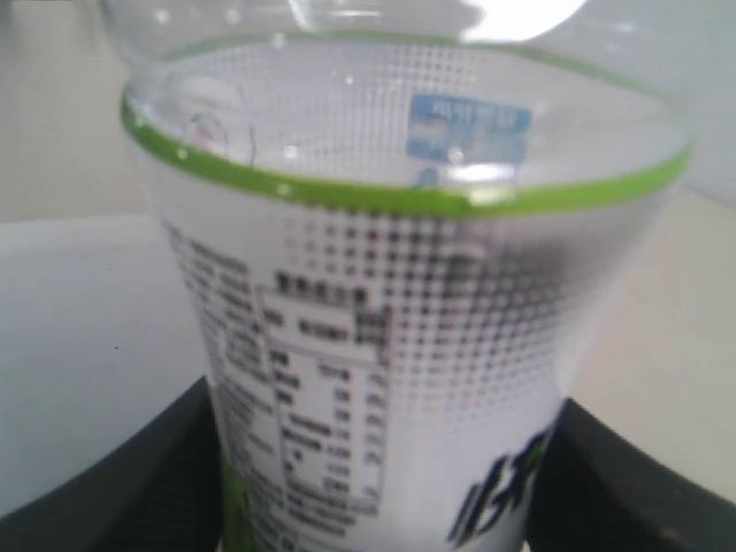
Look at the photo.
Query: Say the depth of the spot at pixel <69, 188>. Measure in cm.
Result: 36.6cm
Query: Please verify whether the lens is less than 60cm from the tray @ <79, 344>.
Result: yes
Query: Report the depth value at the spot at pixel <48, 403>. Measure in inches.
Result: 8.4in
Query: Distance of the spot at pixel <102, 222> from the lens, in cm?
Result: 33.1cm
